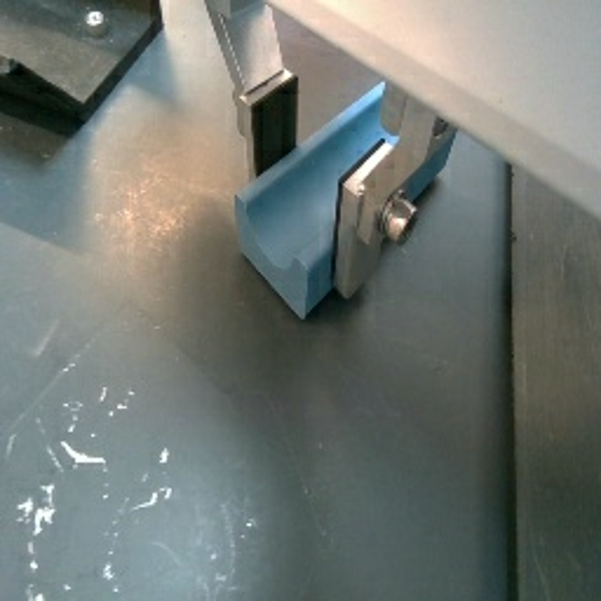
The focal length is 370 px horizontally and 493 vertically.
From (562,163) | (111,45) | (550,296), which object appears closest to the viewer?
(562,163)

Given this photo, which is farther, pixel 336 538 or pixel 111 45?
pixel 111 45

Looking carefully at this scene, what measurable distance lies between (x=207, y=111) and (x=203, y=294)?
88mm

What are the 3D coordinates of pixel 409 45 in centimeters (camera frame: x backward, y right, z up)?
(-6.8, 2.2, 3.6)

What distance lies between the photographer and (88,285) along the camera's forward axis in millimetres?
141

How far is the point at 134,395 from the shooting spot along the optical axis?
0.124 meters

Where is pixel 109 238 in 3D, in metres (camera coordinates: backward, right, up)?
(-0.151, -0.077, 0.019)

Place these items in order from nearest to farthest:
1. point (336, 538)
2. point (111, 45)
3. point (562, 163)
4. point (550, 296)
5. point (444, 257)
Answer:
point (562, 163) < point (336, 538) < point (550, 296) < point (444, 257) < point (111, 45)

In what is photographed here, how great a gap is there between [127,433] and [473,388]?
121 millimetres

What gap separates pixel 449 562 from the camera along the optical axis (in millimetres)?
109

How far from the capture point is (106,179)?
0.541ft

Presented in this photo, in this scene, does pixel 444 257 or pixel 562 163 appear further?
pixel 444 257

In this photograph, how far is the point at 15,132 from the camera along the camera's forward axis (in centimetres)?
17.3

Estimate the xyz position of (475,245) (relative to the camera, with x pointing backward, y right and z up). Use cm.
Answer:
(-16.4, 8.2, 1.9)

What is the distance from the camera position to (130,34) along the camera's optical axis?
0.204 meters

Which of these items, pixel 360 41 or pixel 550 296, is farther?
pixel 550 296

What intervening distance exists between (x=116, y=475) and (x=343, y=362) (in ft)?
0.263

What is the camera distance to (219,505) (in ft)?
0.365

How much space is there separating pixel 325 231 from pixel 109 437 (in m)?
0.090

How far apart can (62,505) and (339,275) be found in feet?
0.346

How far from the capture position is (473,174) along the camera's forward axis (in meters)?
0.185

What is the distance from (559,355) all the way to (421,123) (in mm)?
75

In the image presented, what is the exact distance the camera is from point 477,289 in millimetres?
154
